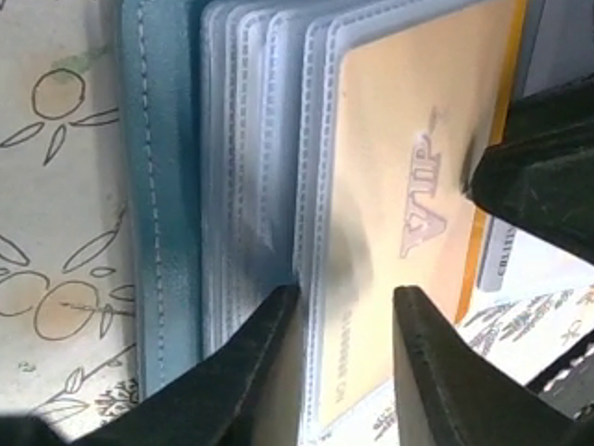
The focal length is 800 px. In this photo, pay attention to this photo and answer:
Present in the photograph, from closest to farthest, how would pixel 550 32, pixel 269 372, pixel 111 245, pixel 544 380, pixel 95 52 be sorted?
1. pixel 269 372
2. pixel 95 52
3. pixel 111 245
4. pixel 550 32
5. pixel 544 380

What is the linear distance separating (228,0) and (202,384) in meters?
0.06

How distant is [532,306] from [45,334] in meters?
0.15

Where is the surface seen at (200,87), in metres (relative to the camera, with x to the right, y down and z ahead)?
(-0.015, -0.022, 0.131)

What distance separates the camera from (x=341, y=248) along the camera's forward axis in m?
0.15

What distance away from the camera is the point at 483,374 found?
0.10m

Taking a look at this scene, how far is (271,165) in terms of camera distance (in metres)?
0.13

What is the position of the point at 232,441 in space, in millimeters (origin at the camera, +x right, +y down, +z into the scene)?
(-6, 21, 77)

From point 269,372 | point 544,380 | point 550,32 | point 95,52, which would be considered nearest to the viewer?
point 269,372

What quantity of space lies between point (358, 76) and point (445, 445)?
0.07 metres

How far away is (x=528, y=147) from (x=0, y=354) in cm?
10.5

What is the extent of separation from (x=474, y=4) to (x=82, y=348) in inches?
3.83

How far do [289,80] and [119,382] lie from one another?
0.07 meters

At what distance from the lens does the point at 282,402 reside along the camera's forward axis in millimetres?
89

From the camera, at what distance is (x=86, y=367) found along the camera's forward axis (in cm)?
15.6

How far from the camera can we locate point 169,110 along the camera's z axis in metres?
0.13

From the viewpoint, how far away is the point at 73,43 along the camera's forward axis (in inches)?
4.77

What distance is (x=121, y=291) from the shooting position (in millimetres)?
151

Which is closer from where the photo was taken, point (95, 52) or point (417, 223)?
point (95, 52)

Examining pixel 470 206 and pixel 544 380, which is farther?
pixel 544 380

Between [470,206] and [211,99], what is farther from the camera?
[470,206]

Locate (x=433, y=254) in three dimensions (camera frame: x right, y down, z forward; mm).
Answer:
(30, 7, 172)

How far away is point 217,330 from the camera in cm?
15.4
